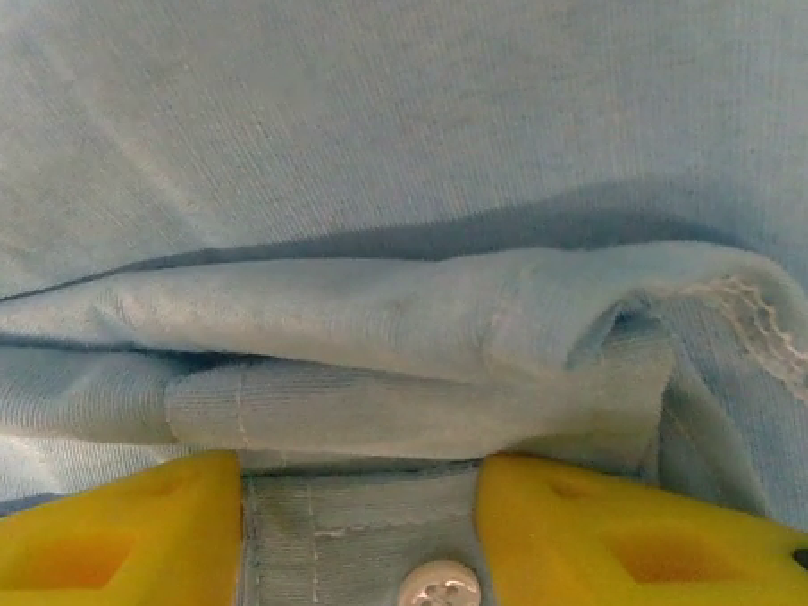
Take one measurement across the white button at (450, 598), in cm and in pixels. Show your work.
Real size ≈ 1.1 cm
Endpoints: (399, 598), (479, 598)
Size in the image = 479 − 399 = 80 px
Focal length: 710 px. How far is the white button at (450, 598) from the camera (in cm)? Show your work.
Distance = focal length × real size ÷ size in the image = 710 × 1.1 ÷ 80 = 9.8 cm
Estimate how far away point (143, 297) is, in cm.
9.4
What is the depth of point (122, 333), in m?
0.096
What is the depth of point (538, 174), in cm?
8.5
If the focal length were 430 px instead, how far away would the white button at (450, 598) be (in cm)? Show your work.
Distance = focal length × real size ÷ size in the image = 430 × 1.1 ÷ 80 = 5.9 cm
